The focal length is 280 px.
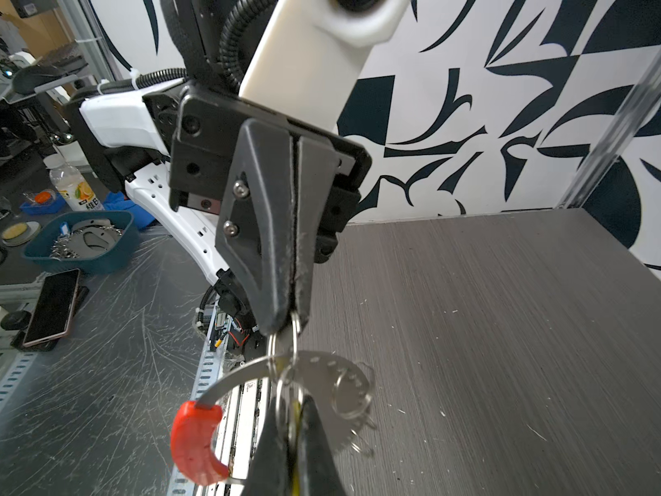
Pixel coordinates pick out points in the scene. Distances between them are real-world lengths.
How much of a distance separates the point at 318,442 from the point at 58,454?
0.560 metres

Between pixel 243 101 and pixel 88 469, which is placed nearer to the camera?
pixel 243 101

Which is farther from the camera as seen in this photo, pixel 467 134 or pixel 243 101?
pixel 467 134

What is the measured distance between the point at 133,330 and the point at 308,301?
578 millimetres

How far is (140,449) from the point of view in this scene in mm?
374

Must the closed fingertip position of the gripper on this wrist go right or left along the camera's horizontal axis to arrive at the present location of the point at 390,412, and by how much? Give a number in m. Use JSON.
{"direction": "right", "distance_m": 0.101}

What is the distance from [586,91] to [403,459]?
2.377ft

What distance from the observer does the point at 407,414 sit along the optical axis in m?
0.429

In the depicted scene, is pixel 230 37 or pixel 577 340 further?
pixel 577 340

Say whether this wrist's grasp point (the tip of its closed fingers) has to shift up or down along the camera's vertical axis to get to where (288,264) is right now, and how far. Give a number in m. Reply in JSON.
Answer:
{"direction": "up", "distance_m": 0.046}

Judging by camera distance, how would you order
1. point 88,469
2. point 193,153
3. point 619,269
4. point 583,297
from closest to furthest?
point 193,153 < point 88,469 < point 583,297 < point 619,269

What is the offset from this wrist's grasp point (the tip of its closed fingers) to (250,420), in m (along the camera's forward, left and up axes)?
(0.318, 0.110, -0.196)

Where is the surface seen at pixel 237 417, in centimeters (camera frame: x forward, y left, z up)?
(41.3, 14.5, -24.6)

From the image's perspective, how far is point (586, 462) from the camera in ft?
1.320

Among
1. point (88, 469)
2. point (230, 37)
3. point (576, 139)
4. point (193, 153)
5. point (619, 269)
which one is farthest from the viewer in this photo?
point (576, 139)

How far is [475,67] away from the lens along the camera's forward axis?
575mm

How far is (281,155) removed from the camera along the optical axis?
111mm

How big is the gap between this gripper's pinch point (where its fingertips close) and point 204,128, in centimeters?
10.9

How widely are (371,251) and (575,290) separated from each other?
1.209ft

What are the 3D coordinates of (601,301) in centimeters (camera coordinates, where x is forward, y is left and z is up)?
(56.7, -47.2, -9.0)

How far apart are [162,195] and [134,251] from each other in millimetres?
362

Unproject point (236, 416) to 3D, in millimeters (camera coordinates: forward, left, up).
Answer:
(413, 147, -245)

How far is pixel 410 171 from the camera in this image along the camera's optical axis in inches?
28.13

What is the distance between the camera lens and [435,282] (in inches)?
23.41

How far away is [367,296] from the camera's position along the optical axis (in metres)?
0.568

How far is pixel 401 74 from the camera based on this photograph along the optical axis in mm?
567

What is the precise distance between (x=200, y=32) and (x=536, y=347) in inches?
23.71
